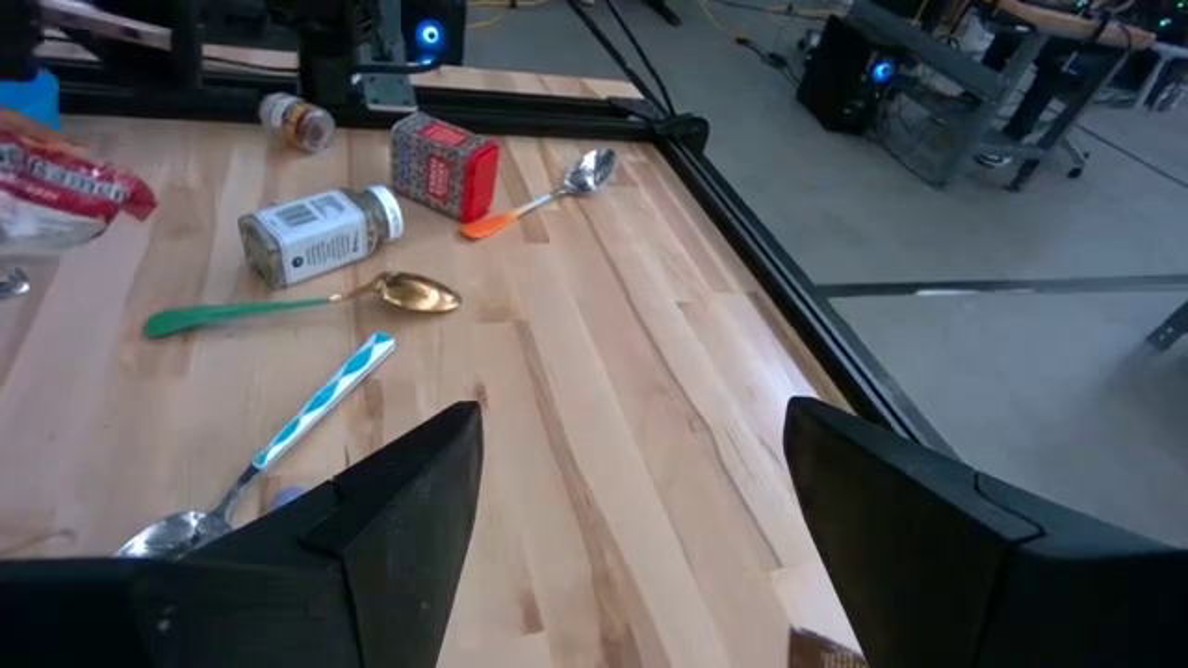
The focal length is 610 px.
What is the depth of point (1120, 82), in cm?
310.2
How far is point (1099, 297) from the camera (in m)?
2.583
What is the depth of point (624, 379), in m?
0.437
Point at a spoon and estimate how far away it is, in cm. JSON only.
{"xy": [591, 169], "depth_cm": 60.2}
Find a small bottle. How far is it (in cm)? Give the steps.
Pixel: (299, 121)
Opposite edges: (286, 142), (305, 102)
Apparent size = √((305 − 286)² + (142 − 102)²) = 44 px
Real size ≈ 4.1 cm
Distance = focal length × real size ÷ apparent size = 610 × 4.1 ÷ 44 = 56.8 cm
